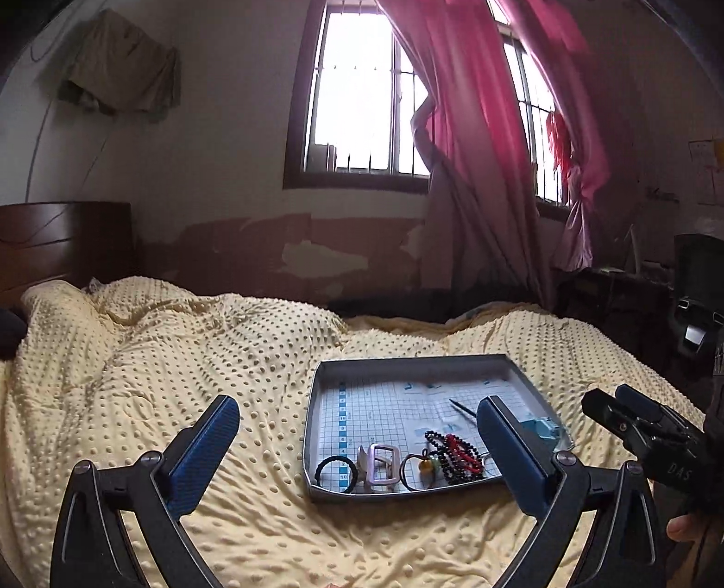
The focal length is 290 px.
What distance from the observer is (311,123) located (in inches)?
47.14

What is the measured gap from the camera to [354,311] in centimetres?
113.5

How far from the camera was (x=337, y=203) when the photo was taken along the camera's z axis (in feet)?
3.98

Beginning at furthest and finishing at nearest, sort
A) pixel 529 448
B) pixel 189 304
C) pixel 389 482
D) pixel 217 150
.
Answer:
1. pixel 217 150
2. pixel 189 304
3. pixel 389 482
4. pixel 529 448

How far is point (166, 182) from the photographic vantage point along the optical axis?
113.2 centimetres

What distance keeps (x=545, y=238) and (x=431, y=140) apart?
29.56 inches

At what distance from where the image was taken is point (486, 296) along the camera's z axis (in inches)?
47.69

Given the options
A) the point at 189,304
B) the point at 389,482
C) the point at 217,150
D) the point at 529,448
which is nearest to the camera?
the point at 529,448

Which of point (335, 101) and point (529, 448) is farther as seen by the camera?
point (335, 101)

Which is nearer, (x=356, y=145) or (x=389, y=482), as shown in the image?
(x=389, y=482)

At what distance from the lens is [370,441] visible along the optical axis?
0.34 metres

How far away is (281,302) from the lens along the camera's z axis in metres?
0.67

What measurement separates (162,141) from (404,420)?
1667 millimetres

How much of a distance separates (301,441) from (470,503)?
0.22m

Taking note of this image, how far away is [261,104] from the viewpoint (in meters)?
1.09

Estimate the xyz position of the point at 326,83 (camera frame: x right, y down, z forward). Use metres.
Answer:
(-0.178, -1.103, 1.181)

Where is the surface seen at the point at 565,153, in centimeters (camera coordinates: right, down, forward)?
(115.6, -83.2, 117.9)

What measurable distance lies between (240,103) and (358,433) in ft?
4.84

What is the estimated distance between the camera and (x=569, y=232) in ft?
3.90

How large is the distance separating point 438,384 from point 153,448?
1.438 feet

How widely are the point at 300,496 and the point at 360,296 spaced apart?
3.493 feet

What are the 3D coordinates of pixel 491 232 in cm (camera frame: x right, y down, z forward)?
(58.1, -28.6, 117.3)

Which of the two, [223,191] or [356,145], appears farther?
[356,145]
